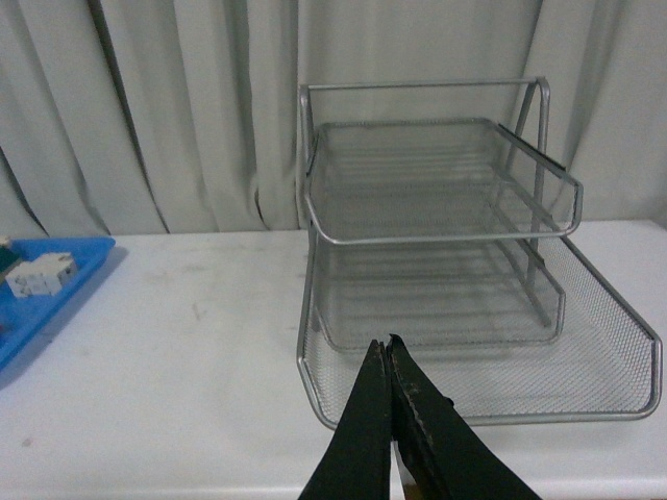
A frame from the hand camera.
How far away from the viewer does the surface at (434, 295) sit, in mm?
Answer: Depth: 565 millimeters.
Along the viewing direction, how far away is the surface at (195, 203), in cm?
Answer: Roughly 70.3 centimeters.
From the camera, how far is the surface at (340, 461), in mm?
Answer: It's about 63 millimeters away.
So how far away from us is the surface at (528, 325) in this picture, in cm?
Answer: I'd say 50.1 centimeters.
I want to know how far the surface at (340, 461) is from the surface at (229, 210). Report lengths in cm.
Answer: approx 67.3 centimeters
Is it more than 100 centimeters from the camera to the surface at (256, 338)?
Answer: no
